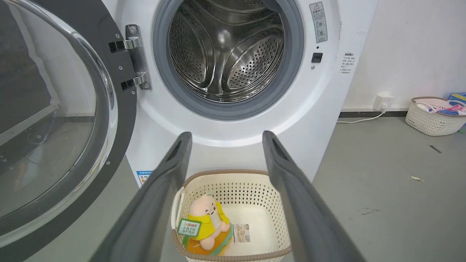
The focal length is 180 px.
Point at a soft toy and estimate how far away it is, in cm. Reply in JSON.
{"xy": [206, 212], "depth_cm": 44.1}
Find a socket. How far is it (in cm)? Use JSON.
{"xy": [384, 98], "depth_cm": 102.4}
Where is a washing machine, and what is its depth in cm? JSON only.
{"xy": [133, 72], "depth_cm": 37.0}
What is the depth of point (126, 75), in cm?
35.4
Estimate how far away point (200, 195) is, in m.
0.568
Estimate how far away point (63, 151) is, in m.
0.291
